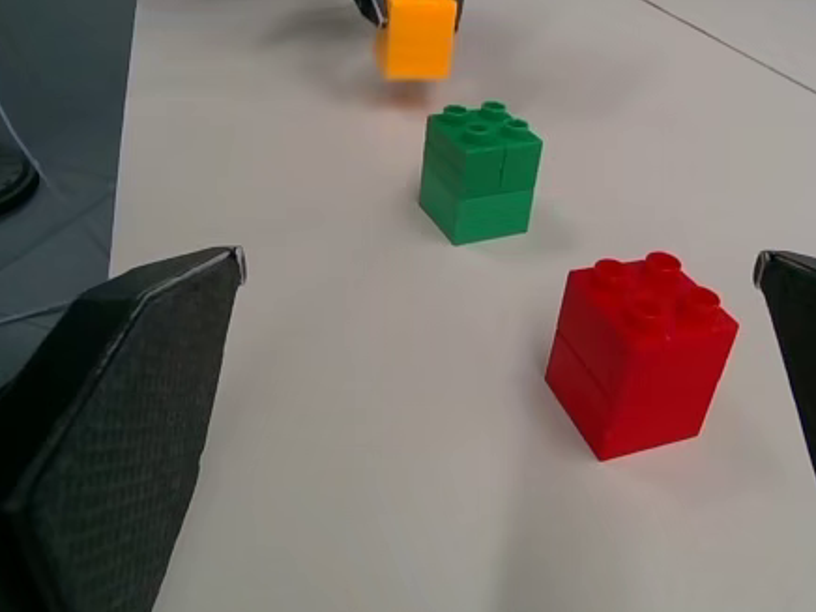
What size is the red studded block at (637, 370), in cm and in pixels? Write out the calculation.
Physical span ~ 5.2 cm
Opposite edges: (618, 455), (664, 252)
Span in pixels = sqrt((664 - 618)**2 + (455 - 252)**2) = 208 px
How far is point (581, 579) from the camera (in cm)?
15.3
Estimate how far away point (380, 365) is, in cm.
20.4
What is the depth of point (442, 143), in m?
0.256
